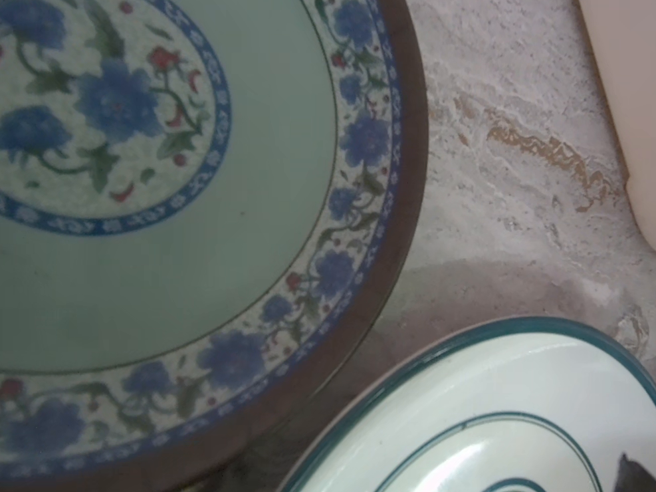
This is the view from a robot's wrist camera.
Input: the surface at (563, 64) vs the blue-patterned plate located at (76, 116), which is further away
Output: surface at (563, 64)
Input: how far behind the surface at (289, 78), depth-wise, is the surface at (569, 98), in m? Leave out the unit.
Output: 0.035
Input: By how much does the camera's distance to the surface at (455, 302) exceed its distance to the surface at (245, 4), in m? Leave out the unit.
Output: 0.024
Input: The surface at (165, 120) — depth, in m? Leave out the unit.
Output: 0.112
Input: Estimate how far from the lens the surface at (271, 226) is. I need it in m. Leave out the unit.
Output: 0.119
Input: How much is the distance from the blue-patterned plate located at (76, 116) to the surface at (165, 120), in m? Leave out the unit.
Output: 0.016
